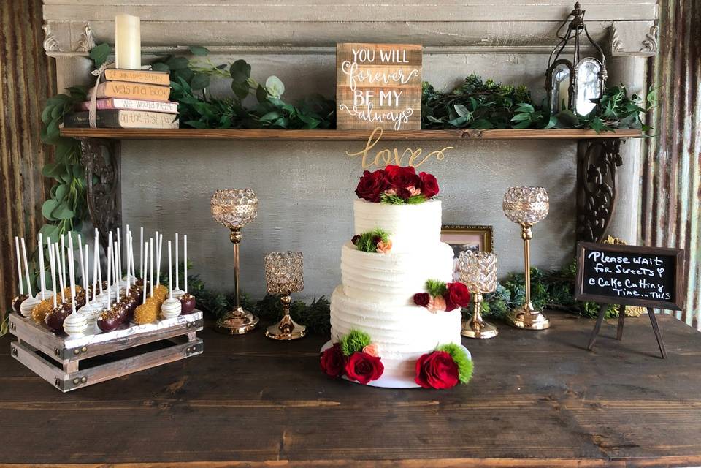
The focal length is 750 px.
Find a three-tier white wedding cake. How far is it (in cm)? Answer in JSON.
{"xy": [393, 287], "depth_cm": 125.1}
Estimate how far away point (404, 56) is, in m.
1.482
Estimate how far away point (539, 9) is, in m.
1.550
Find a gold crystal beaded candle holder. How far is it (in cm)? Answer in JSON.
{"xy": [236, 219], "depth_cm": 150.5}
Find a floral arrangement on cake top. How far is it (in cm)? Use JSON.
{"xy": [396, 186], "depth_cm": 128.5}
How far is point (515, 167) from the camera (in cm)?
166.9
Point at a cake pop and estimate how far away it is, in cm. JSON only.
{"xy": [74, 317], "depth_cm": 123.6}
